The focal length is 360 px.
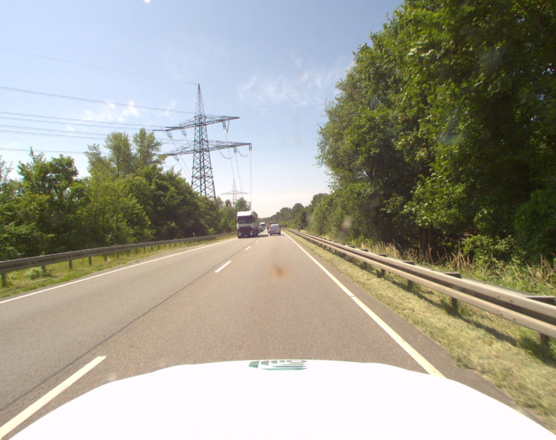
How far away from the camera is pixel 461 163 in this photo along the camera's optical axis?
39.5 feet

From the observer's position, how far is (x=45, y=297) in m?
8.09

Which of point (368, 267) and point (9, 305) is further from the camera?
point (368, 267)

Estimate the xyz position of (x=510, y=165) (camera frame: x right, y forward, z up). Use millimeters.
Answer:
(8001, 12497, 1851)

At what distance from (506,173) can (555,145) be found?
9.72 feet

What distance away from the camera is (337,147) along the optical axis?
2227cm

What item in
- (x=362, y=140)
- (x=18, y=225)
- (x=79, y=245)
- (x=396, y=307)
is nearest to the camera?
(x=396, y=307)

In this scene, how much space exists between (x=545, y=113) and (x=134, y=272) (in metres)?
12.5

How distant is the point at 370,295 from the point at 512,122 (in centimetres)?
607

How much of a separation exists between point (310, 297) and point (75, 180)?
27.1 metres

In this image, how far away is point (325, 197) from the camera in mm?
44218

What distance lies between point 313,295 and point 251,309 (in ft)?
6.10

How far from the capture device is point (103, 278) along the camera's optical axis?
11.1 m

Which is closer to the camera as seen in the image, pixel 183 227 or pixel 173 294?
pixel 173 294

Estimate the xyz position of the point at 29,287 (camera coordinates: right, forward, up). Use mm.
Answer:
(-6565, 9341, -1763)

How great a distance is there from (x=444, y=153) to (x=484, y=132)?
160cm

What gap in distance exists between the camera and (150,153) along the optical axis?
183 feet

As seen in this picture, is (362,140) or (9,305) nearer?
(9,305)

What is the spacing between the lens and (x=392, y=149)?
56.1 feet

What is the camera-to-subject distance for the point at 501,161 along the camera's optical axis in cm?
1128

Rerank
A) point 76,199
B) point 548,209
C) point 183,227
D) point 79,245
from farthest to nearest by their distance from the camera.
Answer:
point 183,227
point 76,199
point 79,245
point 548,209

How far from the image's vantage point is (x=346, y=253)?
1403 centimetres

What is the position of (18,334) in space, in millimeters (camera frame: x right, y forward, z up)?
(-3845, 5225, -1673)
